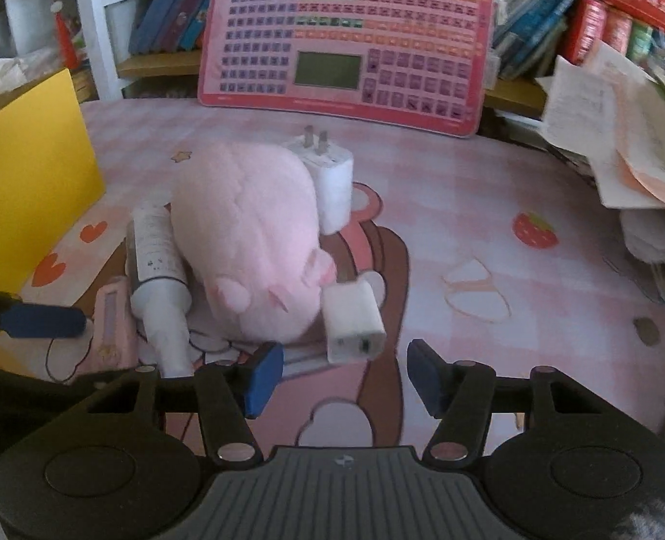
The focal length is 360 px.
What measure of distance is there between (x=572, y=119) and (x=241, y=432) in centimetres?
28.2

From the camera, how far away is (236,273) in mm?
138

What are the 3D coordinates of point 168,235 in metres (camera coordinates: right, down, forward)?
(-0.094, -0.019, 0.191)

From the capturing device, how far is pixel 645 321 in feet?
0.586

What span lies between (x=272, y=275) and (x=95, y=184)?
0.224 m

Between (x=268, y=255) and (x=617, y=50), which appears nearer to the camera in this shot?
(x=268, y=255)

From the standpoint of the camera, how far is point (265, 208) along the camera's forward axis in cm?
14.7

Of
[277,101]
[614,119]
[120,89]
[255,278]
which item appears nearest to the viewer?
[255,278]

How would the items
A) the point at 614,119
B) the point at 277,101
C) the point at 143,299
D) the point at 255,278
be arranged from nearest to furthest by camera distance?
the point at 255,278, the point at 143,299, the point at 614,119, the point at 277,101

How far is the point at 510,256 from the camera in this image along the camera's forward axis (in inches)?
8.63

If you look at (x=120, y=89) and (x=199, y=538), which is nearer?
(x=199, y=538)

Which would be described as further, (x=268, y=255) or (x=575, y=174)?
(x=575, y=174)

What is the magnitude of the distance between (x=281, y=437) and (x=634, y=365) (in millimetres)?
208

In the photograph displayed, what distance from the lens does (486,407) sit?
2.75 inches

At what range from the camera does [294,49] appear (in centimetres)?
32.6

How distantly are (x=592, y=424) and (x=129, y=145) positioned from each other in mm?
414

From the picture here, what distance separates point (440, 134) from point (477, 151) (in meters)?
0.042

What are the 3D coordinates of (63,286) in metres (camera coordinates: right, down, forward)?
(-0.186, 0.013, 0.199)

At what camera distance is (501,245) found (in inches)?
8.87

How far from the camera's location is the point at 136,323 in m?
0.175

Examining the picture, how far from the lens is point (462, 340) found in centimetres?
17.9

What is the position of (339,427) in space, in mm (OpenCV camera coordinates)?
(3, 70, 150)

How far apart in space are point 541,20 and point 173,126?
0.432 metres
